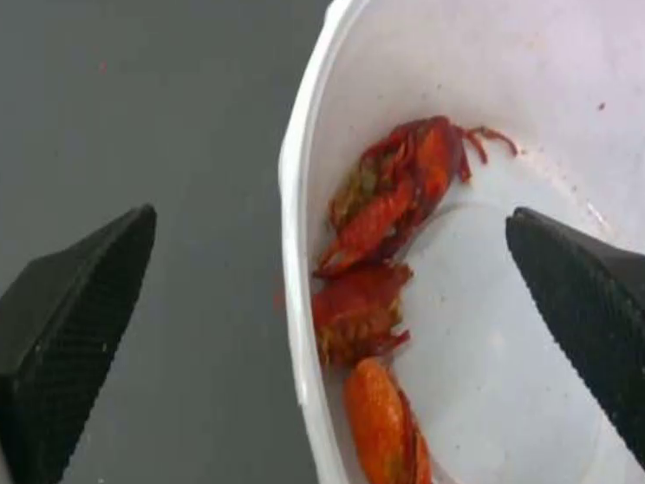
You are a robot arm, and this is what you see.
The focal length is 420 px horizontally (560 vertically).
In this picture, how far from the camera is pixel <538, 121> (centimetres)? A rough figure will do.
Close to 23 centimetres.

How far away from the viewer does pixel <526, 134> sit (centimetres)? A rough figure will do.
Somewhere near 24 centimetres.

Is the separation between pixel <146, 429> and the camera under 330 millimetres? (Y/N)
Y

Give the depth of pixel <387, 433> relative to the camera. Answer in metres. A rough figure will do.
That's 0.17 metres.

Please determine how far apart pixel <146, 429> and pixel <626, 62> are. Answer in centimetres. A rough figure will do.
Close to 24 centimetres.

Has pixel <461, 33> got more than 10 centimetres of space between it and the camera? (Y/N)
Y

